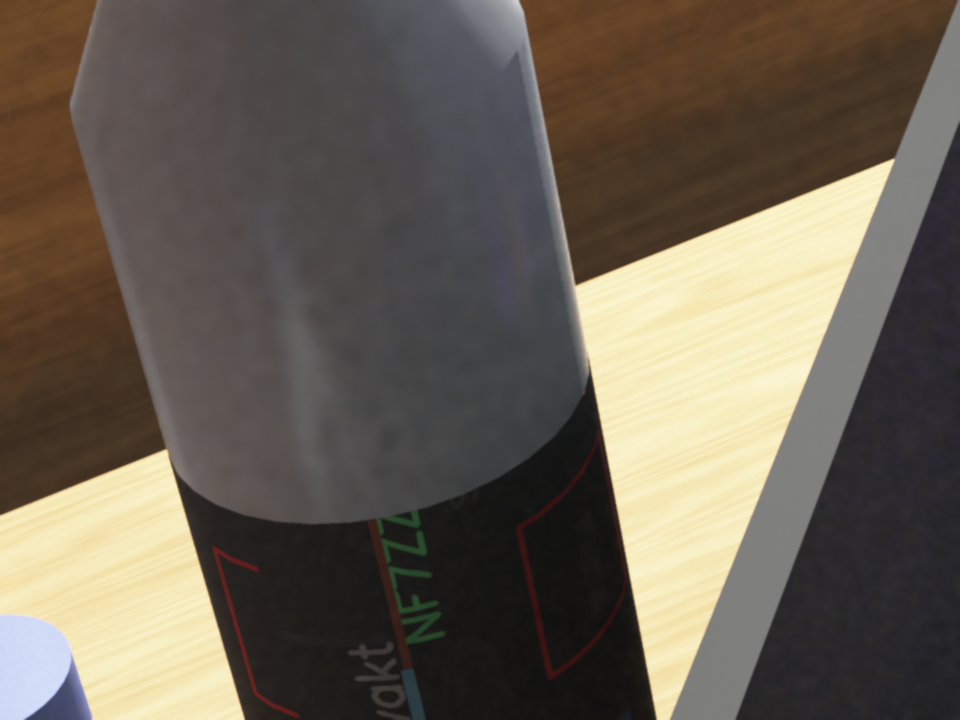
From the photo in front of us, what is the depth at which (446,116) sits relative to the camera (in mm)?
510

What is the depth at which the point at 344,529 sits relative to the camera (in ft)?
1.789

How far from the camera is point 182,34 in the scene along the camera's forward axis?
1.657 feet

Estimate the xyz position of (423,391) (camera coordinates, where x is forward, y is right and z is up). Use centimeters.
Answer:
(53.1, -1.1, -0.6)

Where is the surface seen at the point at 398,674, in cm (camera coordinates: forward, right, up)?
(56.4, -1.6, -6.2)

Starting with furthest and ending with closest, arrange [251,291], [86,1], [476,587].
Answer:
[86,1] → [476,587] → [251,291]

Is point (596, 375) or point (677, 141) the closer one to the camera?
point (596, 375)

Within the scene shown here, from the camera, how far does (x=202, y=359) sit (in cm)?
53.3

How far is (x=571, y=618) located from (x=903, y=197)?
0.109m

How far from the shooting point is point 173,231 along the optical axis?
1.697 ft

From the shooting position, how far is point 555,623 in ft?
1.876

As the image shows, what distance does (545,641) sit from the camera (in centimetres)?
57.2

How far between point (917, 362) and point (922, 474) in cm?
2.4

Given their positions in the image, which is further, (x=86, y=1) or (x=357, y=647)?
(x=86, y=1)

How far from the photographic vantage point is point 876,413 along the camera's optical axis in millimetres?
539

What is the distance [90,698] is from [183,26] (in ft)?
1.016

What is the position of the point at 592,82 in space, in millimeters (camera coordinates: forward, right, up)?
(945, 37, 92)

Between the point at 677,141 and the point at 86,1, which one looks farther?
the point at 677,141

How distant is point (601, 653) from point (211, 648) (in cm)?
21.7

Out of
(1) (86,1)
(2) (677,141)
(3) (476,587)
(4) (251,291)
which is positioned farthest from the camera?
(2) (677,141)

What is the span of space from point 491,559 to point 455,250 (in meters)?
0.068

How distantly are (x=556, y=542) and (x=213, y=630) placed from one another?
0.241m

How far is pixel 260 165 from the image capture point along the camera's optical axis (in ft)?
1.650
